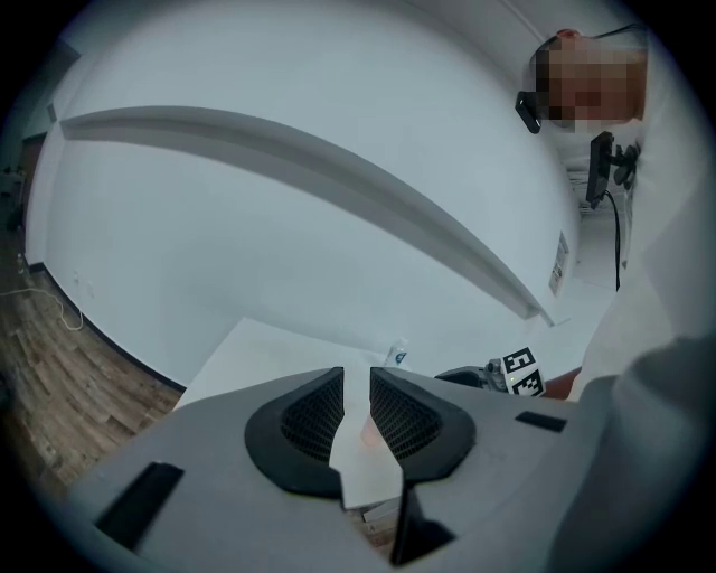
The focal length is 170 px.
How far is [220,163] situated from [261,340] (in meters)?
0.757

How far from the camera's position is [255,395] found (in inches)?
2.62

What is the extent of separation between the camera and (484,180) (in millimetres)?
651

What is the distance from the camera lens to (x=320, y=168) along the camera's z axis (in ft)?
1.995

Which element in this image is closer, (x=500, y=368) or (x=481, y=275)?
(x=500, y=368)

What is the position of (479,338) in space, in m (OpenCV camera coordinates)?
(0.884, 0.379, 1.069)

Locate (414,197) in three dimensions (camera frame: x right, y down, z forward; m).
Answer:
(0.227, -0.370, 0.631)

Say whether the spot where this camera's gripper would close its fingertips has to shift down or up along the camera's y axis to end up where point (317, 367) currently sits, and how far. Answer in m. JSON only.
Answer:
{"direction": "down", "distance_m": 0.224}

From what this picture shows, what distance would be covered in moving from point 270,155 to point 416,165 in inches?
23.53

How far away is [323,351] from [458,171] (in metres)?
0.977

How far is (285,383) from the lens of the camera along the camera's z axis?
0.082 m

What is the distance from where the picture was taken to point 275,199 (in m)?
0.599

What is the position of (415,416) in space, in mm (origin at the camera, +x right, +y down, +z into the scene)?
(26, 59, 64)

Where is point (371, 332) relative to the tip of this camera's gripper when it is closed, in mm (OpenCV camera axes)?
(55, 177, 722)

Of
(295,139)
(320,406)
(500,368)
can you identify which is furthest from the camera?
(295,139)

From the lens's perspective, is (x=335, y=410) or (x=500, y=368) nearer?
(x=335, y=410)

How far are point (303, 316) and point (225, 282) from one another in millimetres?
377

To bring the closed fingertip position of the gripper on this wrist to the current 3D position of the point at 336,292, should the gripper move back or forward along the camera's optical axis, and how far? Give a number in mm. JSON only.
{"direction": "forward", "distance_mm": 633}

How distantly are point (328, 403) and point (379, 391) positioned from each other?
0.106 ft

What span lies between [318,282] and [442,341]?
82.4 cm

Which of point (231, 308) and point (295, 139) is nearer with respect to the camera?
point (295, 139)

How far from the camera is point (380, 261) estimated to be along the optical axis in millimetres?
760

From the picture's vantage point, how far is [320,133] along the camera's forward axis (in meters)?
0.457

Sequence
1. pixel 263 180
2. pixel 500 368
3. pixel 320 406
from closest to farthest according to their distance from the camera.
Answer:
pixel 320 406 → pixel 500 368 → pixel 263 180

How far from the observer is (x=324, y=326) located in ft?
2.512

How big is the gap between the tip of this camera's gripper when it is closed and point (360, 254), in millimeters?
651

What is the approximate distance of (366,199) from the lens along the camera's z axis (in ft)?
2.236
